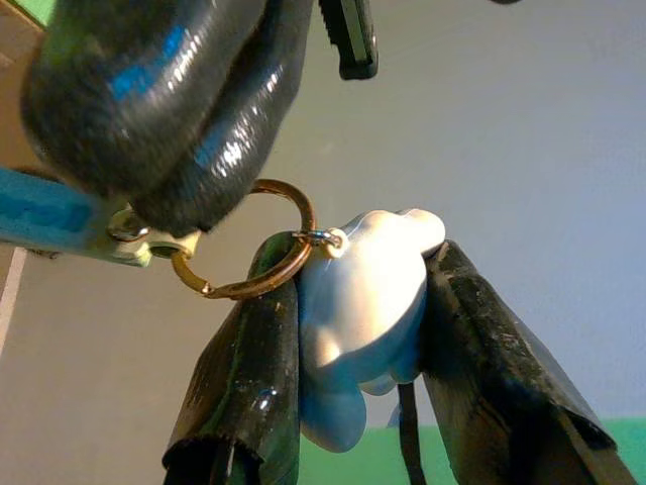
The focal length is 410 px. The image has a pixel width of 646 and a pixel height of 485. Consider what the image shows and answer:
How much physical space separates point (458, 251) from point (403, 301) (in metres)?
0.018

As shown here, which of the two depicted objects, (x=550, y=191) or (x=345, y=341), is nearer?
(x=345, y=341)

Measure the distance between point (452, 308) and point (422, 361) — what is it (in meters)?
0.017

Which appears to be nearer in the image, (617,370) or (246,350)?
(246,350)

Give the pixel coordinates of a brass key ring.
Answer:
(245, 244)

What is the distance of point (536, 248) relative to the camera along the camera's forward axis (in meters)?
0.414

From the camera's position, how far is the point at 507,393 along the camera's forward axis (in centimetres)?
5.8

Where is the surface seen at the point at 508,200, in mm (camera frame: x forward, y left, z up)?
(445, -203, 40)

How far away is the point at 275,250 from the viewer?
0.080 m

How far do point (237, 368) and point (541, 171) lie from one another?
0.466m

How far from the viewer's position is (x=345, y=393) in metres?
0.076

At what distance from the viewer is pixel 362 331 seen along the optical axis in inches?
2.89

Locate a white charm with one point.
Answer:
(364, 304)

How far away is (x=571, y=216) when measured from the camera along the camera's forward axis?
412mm

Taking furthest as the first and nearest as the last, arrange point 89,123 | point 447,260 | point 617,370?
point 617,370 → point 447,260 → point 89,123

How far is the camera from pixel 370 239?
79 millimetres

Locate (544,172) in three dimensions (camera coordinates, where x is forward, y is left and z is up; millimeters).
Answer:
(442, -241, 70)

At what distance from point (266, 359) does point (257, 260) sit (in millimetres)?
24

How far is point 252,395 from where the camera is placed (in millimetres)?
59
